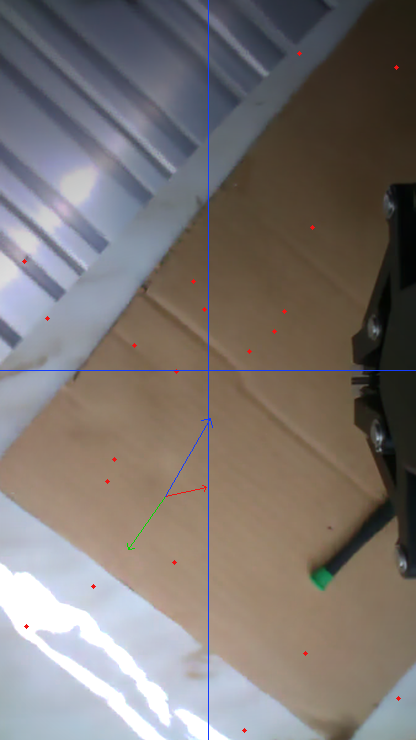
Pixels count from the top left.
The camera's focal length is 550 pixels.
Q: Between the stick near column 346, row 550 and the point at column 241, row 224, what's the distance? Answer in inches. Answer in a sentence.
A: The real-world distance between the stick near column 346, row 550 and the point at column 241, row 224 is approximately 8.4 in.
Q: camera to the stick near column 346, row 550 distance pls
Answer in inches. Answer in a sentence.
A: The depth at the stick near column 346, row 550 is 13.8 in.
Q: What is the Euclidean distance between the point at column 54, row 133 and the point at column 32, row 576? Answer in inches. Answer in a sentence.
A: As the crow flies, the point at column 54, row 133 to the point at column 32, row 576 is 10.9 in.
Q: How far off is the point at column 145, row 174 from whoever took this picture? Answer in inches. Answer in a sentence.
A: The camera is separated from the point at column 145, row 174 by 13.5 in.
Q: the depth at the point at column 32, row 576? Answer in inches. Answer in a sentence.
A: The camera sees the point at column 32, row 576 at a depth of 13.9 in.
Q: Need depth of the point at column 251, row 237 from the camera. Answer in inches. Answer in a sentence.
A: By my estimate, the point at column 251, row 237 is 13.4 in from the camera.
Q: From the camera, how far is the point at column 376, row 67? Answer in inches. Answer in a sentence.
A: Measured from the camera, the point at column 376, row 67 is 13.2 in away.
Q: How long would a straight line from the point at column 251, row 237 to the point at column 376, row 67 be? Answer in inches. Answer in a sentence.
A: distance from the point at column 251, row 237 to the point at column 376, row 67 is roughly 4.9 in
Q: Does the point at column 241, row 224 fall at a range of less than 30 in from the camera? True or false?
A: true
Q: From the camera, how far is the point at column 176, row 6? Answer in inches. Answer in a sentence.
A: The point at column 176, row 6 appears at a camera distance of 13.3 in.
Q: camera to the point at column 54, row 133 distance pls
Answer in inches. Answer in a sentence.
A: From where the picture was taken, the point at column 54, row 133 is about 13.4 in away.
